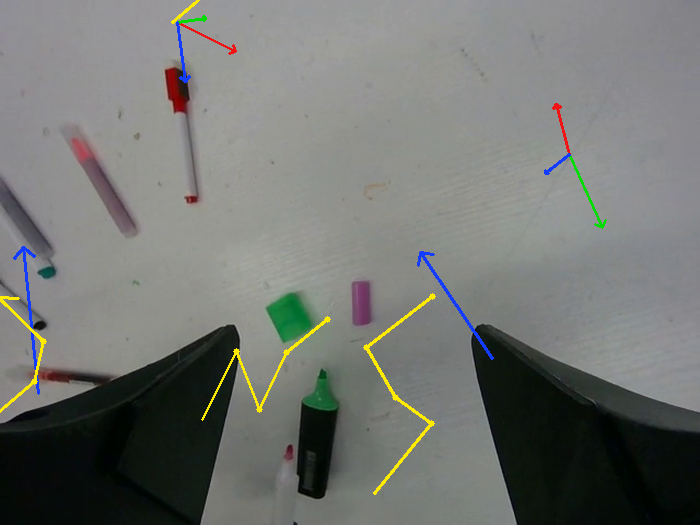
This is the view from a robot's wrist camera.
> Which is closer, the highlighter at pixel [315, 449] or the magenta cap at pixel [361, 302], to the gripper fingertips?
magenta cap
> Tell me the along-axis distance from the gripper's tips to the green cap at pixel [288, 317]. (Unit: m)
0.093
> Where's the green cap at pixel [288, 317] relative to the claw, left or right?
left
